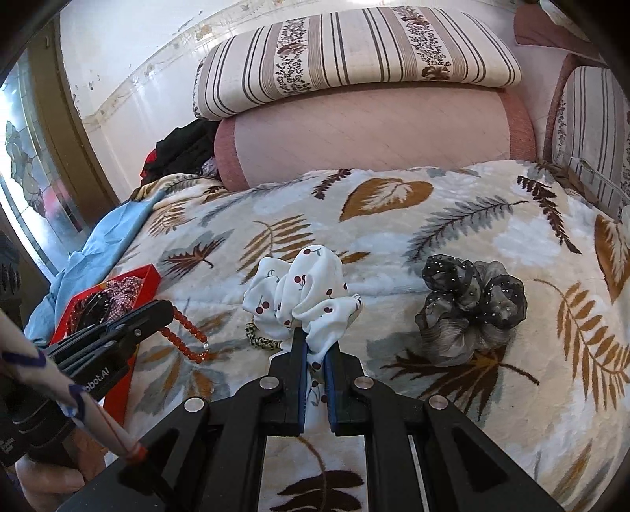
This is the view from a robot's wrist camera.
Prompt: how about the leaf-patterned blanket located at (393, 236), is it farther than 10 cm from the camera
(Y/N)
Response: Y

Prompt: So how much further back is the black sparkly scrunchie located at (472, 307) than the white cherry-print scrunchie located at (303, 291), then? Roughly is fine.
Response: 3 cm

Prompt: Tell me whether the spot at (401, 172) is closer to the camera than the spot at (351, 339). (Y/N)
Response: N

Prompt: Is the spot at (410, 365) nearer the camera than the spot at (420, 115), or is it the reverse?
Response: The spot at (410, 365)

